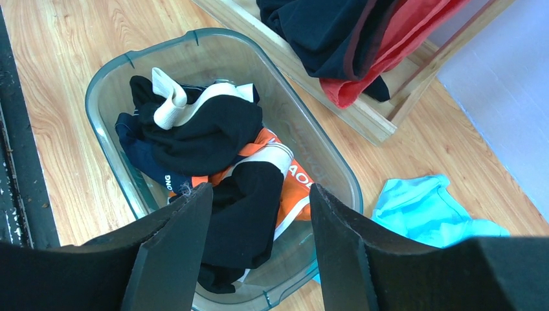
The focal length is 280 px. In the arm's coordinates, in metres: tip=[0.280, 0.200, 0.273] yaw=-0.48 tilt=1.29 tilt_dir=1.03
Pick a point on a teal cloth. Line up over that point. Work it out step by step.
Teal cloth: at (418, 210)
Where the gripper would land: (238, 232)
Error right in the image ≈ 0.279 m
Error up in the image ≈ 0.049 m
Image right, in the arm's axes = (cos(yaw), sin(yaw)) = (cos(-0.48), sin(-0.48)) = (0.887, -0.462)
Image up, in the arm's axes = (-sin(yaw), cos(yaw)) = (0.462, 0.887)
Move = error right × image right + error up × image up = 0.279 × (0.887, -0.462) + 0.049 × (0.462, 0.887) = (0.270, -0.085) m
Target = tip + move = (0.280, 0.200) + (0.270, -0.085) = (0.550, 0.115) m
Distance to move = √(0.270² + (-0.085)²) = 0.283 m
Lined up already (within 0.02 m)? 0.283 ≥ 0.02, so no
